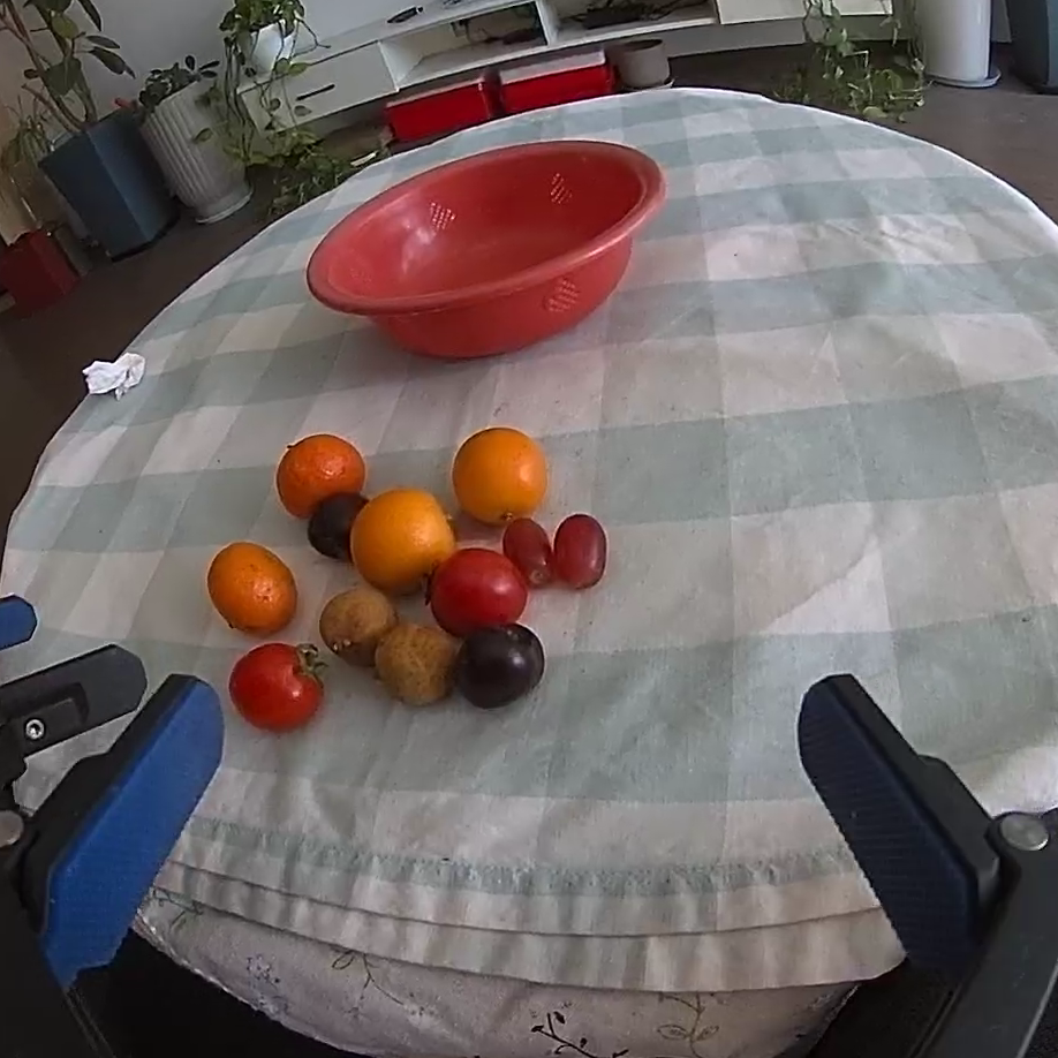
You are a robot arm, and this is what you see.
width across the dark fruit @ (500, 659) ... 2.9 centimetres
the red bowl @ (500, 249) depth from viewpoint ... 43.0 centimetres
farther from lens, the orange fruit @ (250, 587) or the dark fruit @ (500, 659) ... the orange fruit
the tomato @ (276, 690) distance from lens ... 22.7 centimetres
